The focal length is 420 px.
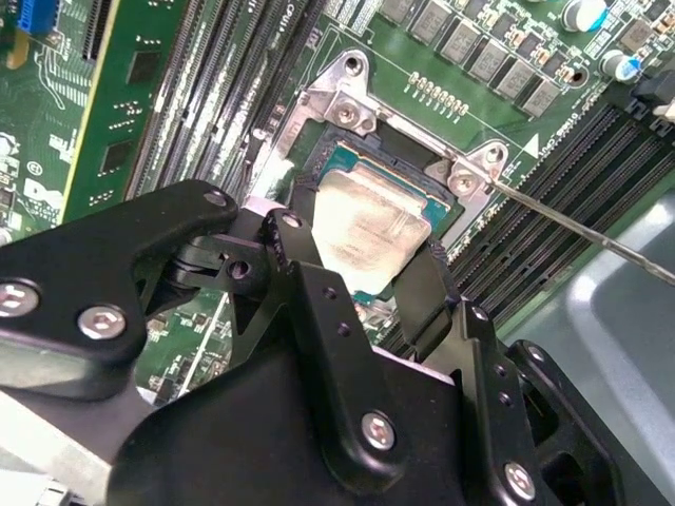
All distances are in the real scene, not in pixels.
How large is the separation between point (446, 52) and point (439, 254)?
63 mm

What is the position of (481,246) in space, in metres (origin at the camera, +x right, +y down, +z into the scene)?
(0.055, -0.002, 0.157)

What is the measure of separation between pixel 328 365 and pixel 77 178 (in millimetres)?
95

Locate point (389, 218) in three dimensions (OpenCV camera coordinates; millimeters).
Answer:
(18, -11, 142)

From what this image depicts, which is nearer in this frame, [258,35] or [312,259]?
[312,259]

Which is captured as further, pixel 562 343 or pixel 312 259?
pixel 562 343

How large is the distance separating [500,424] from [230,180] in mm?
114

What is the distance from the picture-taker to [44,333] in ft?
0.177

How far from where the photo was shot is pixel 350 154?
135 mm

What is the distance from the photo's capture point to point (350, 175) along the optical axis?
13.5cm

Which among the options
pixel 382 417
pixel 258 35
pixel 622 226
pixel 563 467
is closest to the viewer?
pixel 382 417

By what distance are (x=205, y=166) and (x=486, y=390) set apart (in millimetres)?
114

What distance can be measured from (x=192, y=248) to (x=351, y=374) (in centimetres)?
5.0

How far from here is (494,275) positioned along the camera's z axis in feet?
0.552

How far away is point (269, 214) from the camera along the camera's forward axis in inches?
4.46

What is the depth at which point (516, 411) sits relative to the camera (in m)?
0.083

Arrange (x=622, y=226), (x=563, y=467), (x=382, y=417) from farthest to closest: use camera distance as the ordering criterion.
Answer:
(x=622, y=226)
(x=563, y=467)
(x=382, y=417)

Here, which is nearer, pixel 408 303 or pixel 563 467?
pixel 563 467

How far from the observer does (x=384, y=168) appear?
138mm

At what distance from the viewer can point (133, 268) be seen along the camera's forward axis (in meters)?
0.072

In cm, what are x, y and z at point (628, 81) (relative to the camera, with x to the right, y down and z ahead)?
(8.6, -5.0, 12.2)

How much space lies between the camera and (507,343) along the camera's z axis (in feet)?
0.612

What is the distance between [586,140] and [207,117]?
4.86 inches
